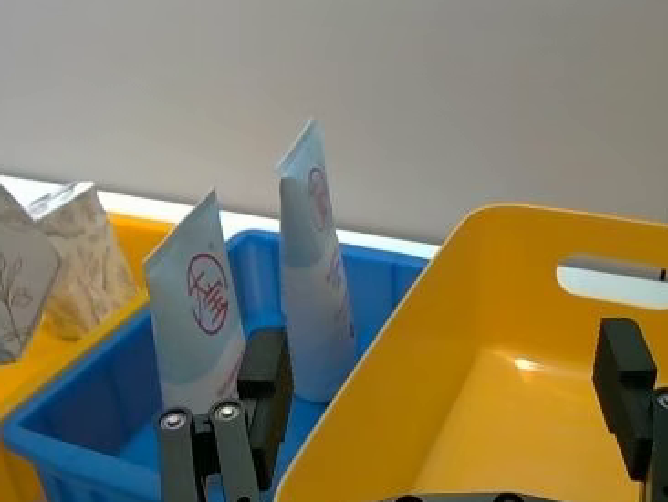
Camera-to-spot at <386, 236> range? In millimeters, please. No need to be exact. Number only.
636

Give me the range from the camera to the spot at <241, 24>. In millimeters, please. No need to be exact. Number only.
596

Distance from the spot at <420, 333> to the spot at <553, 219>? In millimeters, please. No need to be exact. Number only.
108

